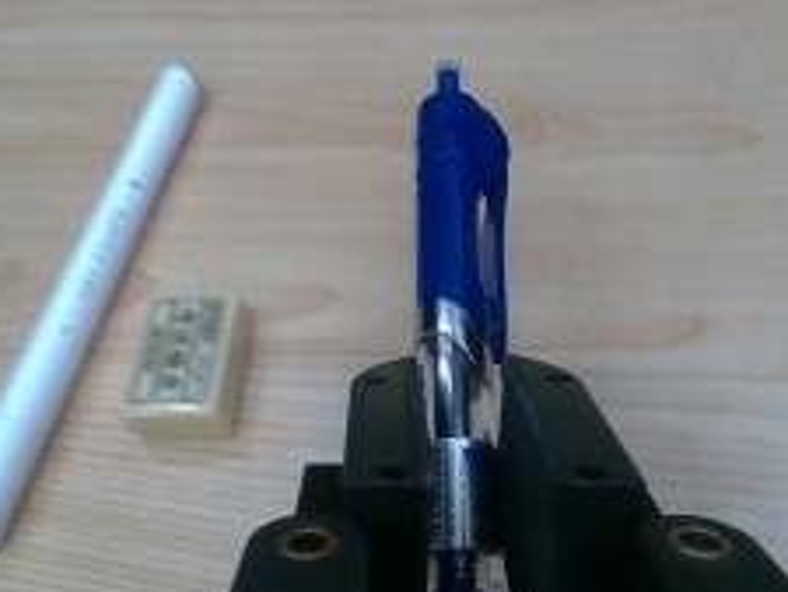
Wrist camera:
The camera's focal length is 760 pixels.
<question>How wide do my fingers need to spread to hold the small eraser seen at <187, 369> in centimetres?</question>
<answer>2.4 cm</answer>
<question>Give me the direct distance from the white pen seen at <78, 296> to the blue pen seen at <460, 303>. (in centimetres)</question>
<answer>11.0 cm</answer>
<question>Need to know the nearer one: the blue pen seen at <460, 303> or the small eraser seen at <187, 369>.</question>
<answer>the blue pen</answer>
